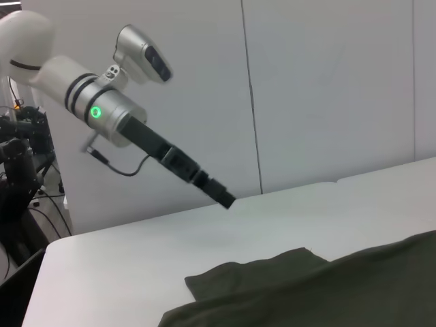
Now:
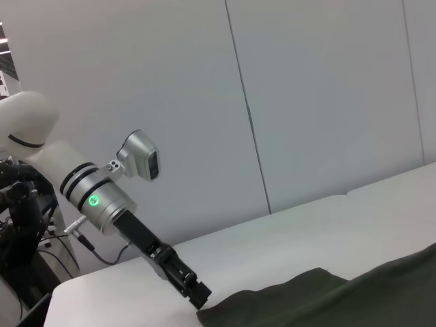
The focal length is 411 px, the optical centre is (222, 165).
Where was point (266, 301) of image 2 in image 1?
[250, 273]
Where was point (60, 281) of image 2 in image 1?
[47, 238]
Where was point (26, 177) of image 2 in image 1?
[24, 134]
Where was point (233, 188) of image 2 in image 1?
[228, 165]
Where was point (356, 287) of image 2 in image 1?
[336, 267]
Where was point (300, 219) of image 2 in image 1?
[289, 201]
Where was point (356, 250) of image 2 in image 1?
[340, 234]
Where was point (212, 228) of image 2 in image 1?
[204, 202]
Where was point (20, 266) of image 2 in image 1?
[10, 222]
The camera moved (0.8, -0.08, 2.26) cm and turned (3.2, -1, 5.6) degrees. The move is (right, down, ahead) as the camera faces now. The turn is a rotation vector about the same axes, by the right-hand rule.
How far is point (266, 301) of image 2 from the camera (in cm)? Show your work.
Same point in image 1: (250, 273)
Lens distortion: small
With the camera's turn undone = (250, 273) rotated by (-3.2, 1, -5.6) degrees = (269, 294)
Disparity in y = 294 − 301 = -7 px, too small to triangulate
Depth ≈ 53.3 cm
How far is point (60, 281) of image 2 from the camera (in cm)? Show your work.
Same point in image 1: (47, 238)
Lens distortion: small
With the camera's turn undone = (47, 238) rotated by (-3.2, 1, -5.6) degrees = (62, 278)
Disparity in y = 278 − 281 = -3 px, too small to triangulate
Depth ≈ 208.5 cm
